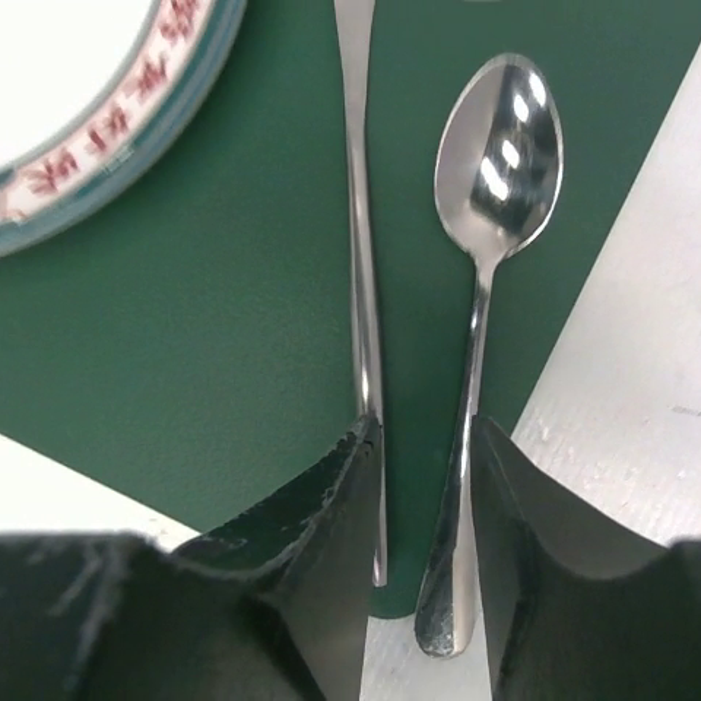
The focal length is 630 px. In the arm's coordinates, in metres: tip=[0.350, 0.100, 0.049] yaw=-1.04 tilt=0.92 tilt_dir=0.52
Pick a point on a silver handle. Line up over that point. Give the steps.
Silver handle: at (444, 624)
Where the gripper would land: (424, 421)
Gap right in the image ≈ 0.006 m
Gap up in the image ≈ -0.060 m
Image right, in the arm's axes = (cos(yaw), sin(yaw)) = (cos(-1.04), sin(-1.04)) = (0.506, -0.862)
Image up, in the arm's axes = (-sin(yaw), cos(yaw)) = (0.862, 0.506)
Move = gap right × image right + gap up × image up = 0.006 × (0.506, -0.862) + (-0.060) × (0.862, 0.506) = (-0.049, -0.036) m
New position = tip + move = (0.350, 0.100) + (-0.049, -0.036) = (0.301, 0.064) m
Length of the move = √((-0.049)² + (-0.036)²) = 0.061 m
Lined up already (within 0.02 m)? 0.061 ≥ 0.02, so no
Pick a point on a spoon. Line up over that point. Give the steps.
Spoon: at (500, 146)
Where the gripper would land: (424, 421)
Gap right in the image ≈ 0.021 m
Gap up in the image ≈ 0.079 m
Image right, in the arm's axes = (cos(yaw), sin(yaw)) = (cos(-1.04), sin(-1.04)) = (0.506, -0.862)
Image up, in the arm's axes = (-sin(yaw), cos(yaw)) = (0.862, 0.506)
Move = gap right × image right + gap up × image up = 0.021 × (0.506, -0.862) + 0.079 × (0.862, 0.506) = (0.079, 0.022) m
New position = tip + move = (0.350, 0.100) + (0.079, 0.022) = (0.429, 0.122) m
Length of the move = √(0.079² + 0.022²) = 0.082 m
Lined up already (within 0.02 m)? 0.082 ≥ 0.02, so no
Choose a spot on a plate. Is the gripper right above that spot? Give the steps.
Plate: at (2, 108)
Where the gripper would land: (424, 421)
Gap right in the image ≈ -0.123 m
Gap up in the image ≈ 0.092 m
Image right, in the arm's axes = (cos(yaw), sin(yaw)) = (cos(-1.04), sin(-1.04)) = (0.506, -0.862)
Image up, in the arm's axes = (-sin(yaw), cos(yaw)) = (0.862, 0.506)
Move = gap right × image right + gap up × image up = -0.123 × (0.506, -0.862) + 0.092 × (0.862, 0.506) = (0.017, 0.153) m
New position = tip + move = (0.350, 0.100) + (0.017, 0.153) = (0.367, 0.253) m
Length of the move = √(0.017² + 0.153²) = 0.154 m
Lined up (within 0.02 m)? 0.154 ≥ 0.02, so no
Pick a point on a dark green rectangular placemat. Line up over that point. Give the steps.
Dark green rectangular placemat: at (139, 346)
Where the gripper would land: (424, 421)
Gap right in the image ≈ -0.086 m
Gap up in the image ≈ 0.023 m
Image right, in the arm's axes = (cos(yaw), sin(yaw)) = (cos(-1.04), sin(-1.04)) = (0.506, -0.862)
Image up, in the arm's axes = (-sin(yaw), cos(yaw)) = (0.862, 0.506)
Move = gap right × image right + gap up × image up = -0.086 × (0.506, -0.862) + 0.023 × (0.862, 0.506) = (-0.024, 0.086) m
New position = tip + move = (0.350, 0.100) + (-0.024, 0.086) = (0.326, 0.186) m
Length of the move = √((-0.024)² + 0.086²) = 0.089 m
Lined up already (within 0.02 m)? 0.089 ≥ 0.02, so no
